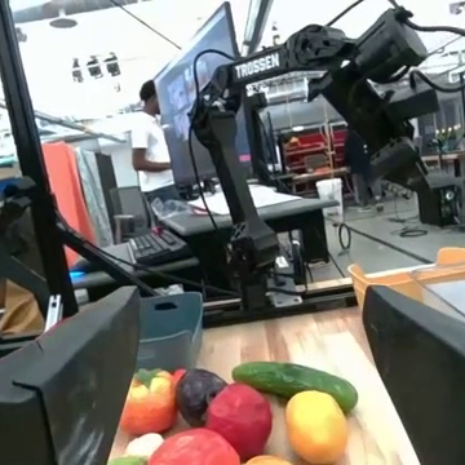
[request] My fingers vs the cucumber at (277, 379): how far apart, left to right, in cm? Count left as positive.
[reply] -6.5
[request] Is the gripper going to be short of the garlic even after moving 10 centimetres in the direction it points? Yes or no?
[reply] Yes
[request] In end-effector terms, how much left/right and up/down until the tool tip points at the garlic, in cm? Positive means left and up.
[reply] (8.0, -28.9)
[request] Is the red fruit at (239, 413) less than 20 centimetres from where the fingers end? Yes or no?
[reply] No
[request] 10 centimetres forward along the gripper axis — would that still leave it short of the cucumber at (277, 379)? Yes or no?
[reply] Yes
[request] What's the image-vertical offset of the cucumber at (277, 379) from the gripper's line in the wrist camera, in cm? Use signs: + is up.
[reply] -28.3
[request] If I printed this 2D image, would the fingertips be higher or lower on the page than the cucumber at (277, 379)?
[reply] Higher
